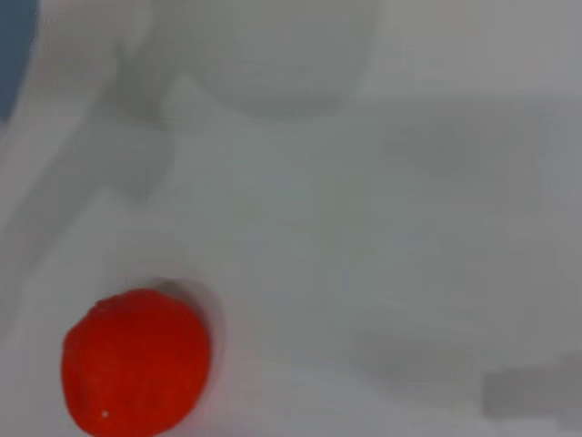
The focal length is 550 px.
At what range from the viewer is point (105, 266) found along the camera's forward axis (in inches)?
14.44

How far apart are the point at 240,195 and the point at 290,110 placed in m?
0.058

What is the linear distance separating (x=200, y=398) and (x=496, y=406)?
156mm

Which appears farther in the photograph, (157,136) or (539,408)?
(157,136)

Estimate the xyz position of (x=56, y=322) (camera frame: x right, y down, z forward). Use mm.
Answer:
(-163, 70, 378)

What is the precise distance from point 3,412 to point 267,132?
271 mm

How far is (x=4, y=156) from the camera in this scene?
451 mm

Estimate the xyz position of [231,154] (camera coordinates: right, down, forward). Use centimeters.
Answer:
(-4.0, -4.0, 33.6)

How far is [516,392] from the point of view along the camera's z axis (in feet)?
0.757

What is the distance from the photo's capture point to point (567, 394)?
0.727 feet

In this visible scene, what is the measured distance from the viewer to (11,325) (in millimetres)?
402

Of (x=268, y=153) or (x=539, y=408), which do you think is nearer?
(x=539, y=408)

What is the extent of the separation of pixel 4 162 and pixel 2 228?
0.056 meters

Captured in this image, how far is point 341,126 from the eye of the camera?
0.998 ft

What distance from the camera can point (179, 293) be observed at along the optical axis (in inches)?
13.01

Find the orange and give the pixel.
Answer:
[136,360]

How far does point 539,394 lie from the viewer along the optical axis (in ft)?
0.743
